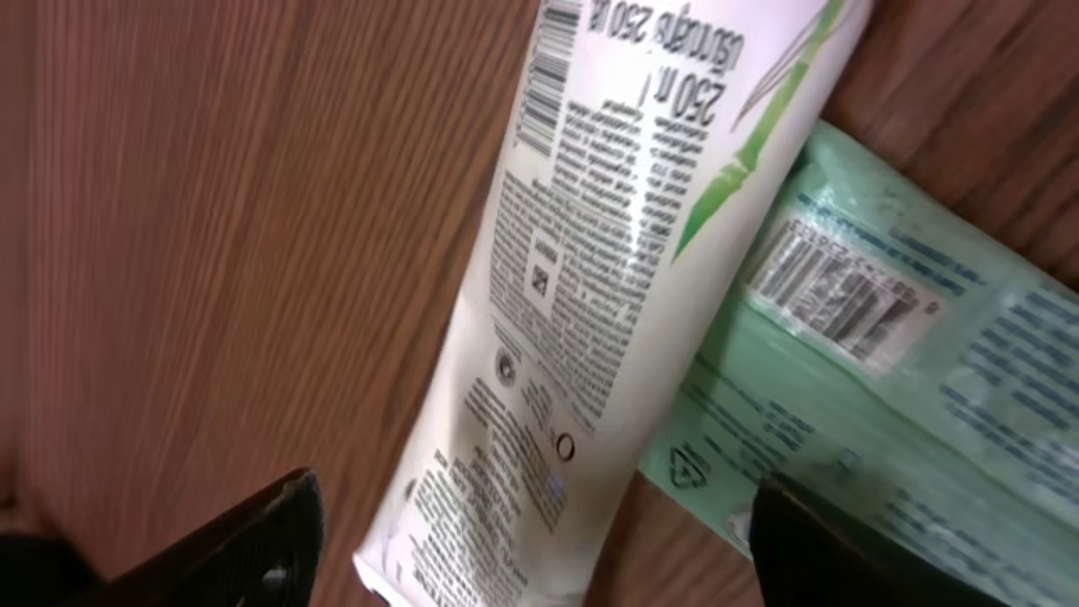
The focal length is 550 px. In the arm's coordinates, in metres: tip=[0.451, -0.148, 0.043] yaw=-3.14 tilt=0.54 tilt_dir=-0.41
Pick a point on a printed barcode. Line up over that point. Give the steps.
Printed barcode: at (845, 295)
Spot straight below the gripper: (589, 444)
Offset right in the image ≈ 0.043 m
Offset up in the image ≈ 0.034 m
Image right, in the arm's axes = (cos(yaw), sin(yaw)) = (cos(-3.14), sin(-3.14)) = (-1.000, -0.002)
Image up, in the arm's axes = (-sin(yaw), cos(yaw)) = (0.002, -1.000)
Move = offset right × image right + offset up × image up = 0.043 × (-1.000, -0.002) + 0.034 × (0.002, -1.000) = (-0.043, -0.034) m
New position = tip + move = (0.451, -0.148) + (-0.043, -0.034) = (0.408, -0.182) m
Distance to move = √((-0.043)² + (-0.034)²) = 0.055 m
Lined up before the move (within 0.02 m)? 0.055 ≥ 0.02, so no
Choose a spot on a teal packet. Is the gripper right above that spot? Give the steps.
Teal packet: at (882, 381)
Spot straight below the gripper: (589, 444)
Offset right in the image ≈ 0.051 m
Offset up in the image ≈ 0.019 m
Image right, in the arm's axes = (cos(yaw), sin(yaw)) = (cos(-3.14), sin(-3.14)) = (-1.000, -0.002)
Image up, in the arm's axes = (-sin(yaw), cos(yaw)) = (0.002, -1.000)
Move = offset right × image right + offset up × image up = 0.051 × (-1.000, -0.002) + 0.019 × (0.002, -1.000) = (-0.051, -0.019) m
New position = tip + move = (0.451, -0.148) + (-0.051, -0.019) = (0.400, -0.167) m
Distance to move = √((-0.051)² + (-0.019)²) = 0.054 m
Lined up (within 0.02 m)? 0.054 ≥ 0.02, so no
